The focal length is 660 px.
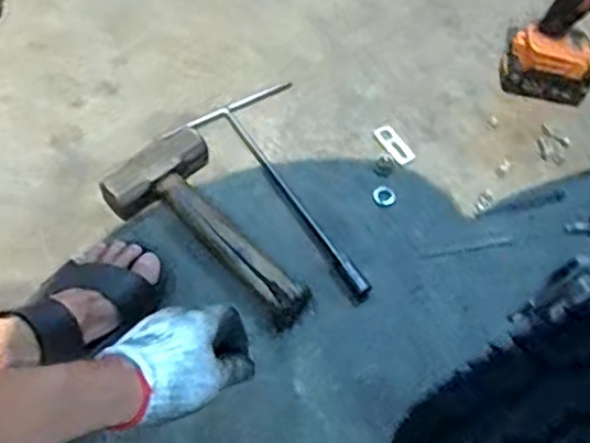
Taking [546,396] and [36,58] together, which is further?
[36,58]

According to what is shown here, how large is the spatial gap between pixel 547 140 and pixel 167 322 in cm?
60.1

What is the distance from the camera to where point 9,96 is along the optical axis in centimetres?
84.7

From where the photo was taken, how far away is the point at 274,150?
32.37 inches

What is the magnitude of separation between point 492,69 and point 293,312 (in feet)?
1.608

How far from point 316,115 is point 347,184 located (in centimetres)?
11.1

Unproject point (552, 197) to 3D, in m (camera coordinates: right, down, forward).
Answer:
(0.319, -0.029, 0.821)

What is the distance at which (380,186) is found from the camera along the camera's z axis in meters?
0.804

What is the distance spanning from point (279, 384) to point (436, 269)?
22.6cm

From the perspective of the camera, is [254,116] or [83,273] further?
[254,116]

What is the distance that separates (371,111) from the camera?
2.857ft

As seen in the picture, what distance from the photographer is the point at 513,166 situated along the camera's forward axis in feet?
2.746

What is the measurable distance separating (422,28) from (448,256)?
388 mm

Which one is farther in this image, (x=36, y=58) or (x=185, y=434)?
(x=36, y=58)

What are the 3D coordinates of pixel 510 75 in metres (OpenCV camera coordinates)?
(0.287, -0.195, 0.882)

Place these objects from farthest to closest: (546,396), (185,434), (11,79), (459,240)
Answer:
(11,79) > (459,240) > (185,434) > (546,396)

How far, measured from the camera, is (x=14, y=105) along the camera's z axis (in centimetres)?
83.6

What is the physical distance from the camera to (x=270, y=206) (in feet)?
2.579

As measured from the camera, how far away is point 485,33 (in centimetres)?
99.3

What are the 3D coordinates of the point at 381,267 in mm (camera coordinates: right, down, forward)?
(98, 52, 747)

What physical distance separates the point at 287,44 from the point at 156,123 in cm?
21.4

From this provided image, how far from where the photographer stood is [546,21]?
2.731 ft

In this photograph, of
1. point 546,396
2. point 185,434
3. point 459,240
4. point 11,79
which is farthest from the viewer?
point 11,79
